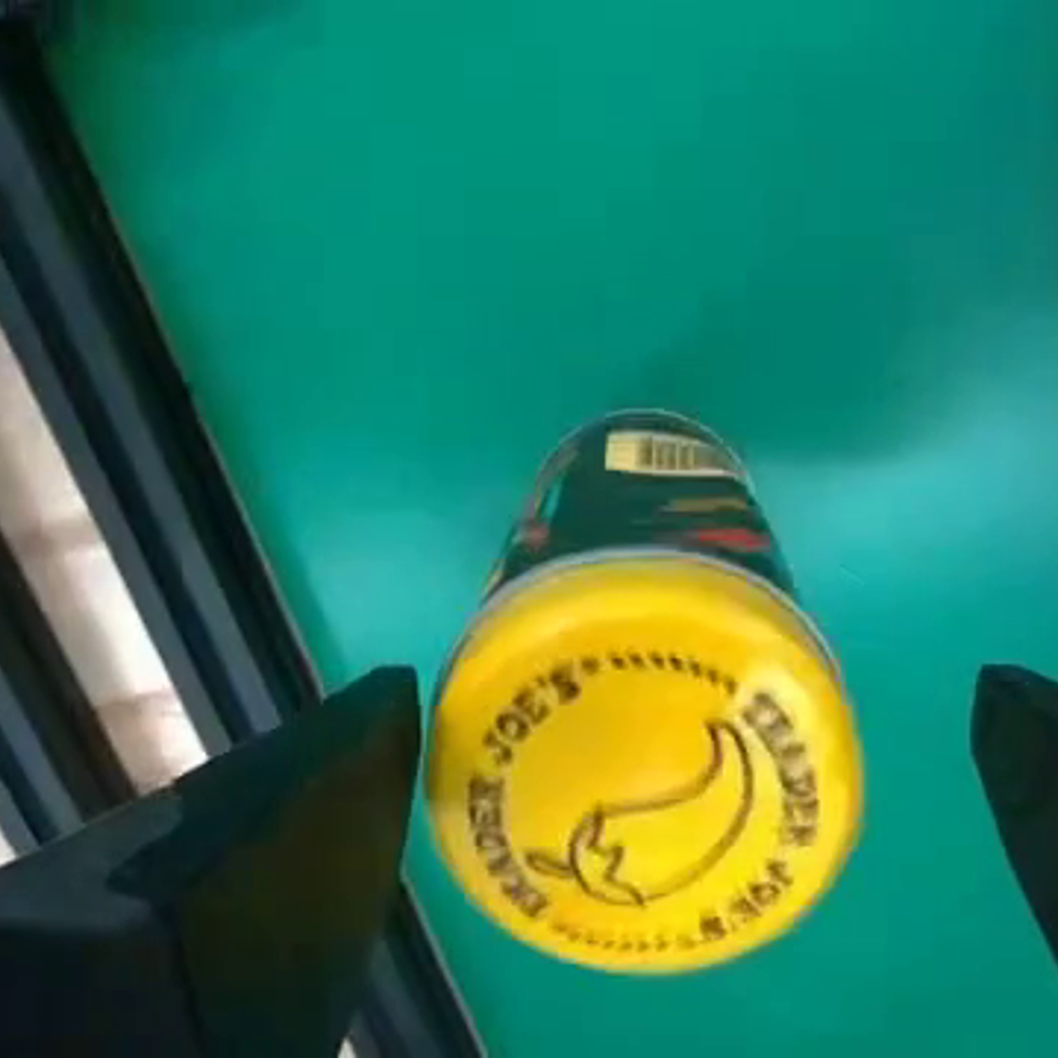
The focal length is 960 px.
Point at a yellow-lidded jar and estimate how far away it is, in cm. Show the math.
Location: (642, 771)
Endpoints: (426, 804), (809, 623)
Size in the image = sqrt((809 - 426)^2 + (804 - 623)^2) = 424 px
Physical size ≈ 4.6 cm
Depth = focal length * physical size / size in the image = 960 * 4.6 / 424 = 10.4 cm
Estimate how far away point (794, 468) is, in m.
0.206
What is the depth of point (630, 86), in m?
0.184
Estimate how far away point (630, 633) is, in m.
0.099
